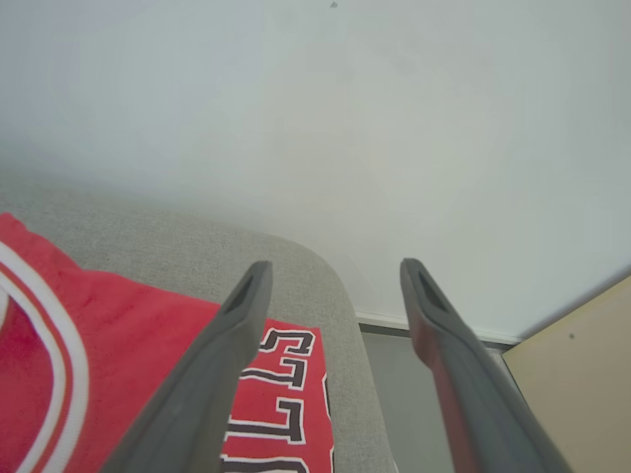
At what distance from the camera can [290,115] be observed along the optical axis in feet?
1.243

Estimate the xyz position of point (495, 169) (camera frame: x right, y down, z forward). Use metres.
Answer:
(0.261, -0.099, 0.445)

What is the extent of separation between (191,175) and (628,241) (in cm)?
81.2

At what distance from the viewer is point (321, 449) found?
0.577 feet

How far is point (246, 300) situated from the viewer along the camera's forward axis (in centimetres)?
9.2

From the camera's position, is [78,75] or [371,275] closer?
[78,75]

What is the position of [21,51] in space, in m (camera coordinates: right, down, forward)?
(-0.270, -0.170, 0.315)

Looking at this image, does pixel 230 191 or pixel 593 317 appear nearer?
pixel 230 191

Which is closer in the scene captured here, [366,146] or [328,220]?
[366,146]

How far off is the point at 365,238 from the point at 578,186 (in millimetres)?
355

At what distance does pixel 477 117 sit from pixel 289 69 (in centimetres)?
23.6

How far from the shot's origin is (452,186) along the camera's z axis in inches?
18.13

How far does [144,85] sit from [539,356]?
0.955m

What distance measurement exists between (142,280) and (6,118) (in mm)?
274

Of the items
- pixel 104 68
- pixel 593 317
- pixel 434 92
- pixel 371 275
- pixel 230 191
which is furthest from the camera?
pixel 593 317

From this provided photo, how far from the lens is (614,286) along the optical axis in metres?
0.635

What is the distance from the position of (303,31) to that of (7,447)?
1.197 ft

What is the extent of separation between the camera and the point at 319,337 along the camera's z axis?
239 millimetres

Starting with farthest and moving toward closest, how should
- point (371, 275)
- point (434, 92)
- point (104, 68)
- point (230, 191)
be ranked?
1. point (371, 275)
2. point (230, 191)
3. point (434, 92)
4. point (104, 68)

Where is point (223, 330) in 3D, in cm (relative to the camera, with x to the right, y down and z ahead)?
(-2.3, 2.4, 8.2)

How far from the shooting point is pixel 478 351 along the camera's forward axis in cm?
6.8

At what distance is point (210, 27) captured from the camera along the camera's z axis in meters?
0.319

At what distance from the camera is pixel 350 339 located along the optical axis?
0.280 meters
